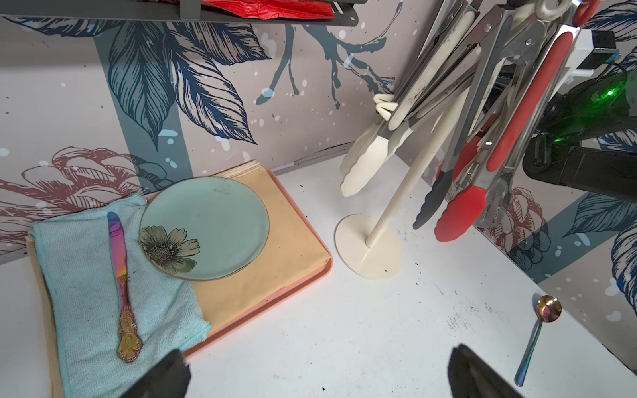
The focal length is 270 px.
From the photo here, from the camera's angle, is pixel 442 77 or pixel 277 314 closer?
pixel 442 77

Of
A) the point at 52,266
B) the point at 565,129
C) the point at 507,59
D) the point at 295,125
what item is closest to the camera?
the point at 507,59

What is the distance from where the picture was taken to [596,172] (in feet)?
1.28

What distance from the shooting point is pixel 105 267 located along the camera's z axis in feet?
1.21

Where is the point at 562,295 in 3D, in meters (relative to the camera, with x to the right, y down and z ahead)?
(0.552, 0.206, 0.613)

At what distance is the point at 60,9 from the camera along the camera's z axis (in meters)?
0.17

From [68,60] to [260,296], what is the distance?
368mm

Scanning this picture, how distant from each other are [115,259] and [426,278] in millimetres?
517

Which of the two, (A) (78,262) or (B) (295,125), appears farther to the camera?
(B) (295,125)

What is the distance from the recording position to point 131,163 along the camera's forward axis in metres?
0.43

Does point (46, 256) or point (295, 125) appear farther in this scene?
point (295, 125)

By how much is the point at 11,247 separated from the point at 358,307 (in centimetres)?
52.7

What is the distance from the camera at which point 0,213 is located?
0.36 meters

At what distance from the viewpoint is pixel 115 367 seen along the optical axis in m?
0.30

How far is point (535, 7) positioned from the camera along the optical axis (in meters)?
0.23

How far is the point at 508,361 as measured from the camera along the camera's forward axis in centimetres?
44.3

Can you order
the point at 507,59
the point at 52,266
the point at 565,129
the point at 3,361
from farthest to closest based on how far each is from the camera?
the point at 565,129
the point at 52,266
the point at 3,361
the point at 507,59

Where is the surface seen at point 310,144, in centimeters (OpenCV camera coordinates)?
(-2.1, -13.0, 69.0)

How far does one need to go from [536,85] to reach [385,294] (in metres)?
0.34

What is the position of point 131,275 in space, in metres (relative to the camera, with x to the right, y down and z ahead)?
(-0.264, 0.101, 0.371)

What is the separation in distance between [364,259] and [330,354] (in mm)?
171

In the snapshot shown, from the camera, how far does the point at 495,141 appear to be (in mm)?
276

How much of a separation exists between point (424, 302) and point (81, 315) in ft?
1.67
